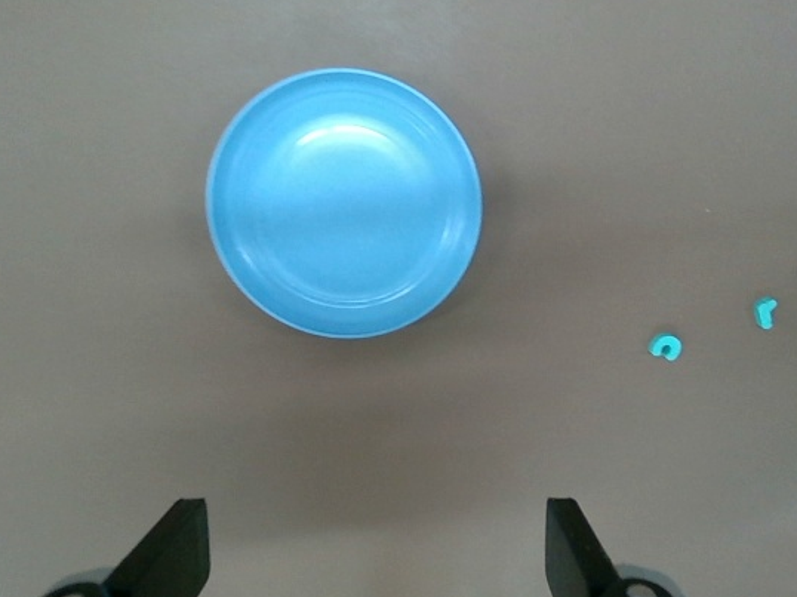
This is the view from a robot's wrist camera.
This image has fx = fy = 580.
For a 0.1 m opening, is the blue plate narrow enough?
no
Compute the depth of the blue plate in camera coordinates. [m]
0.434 m
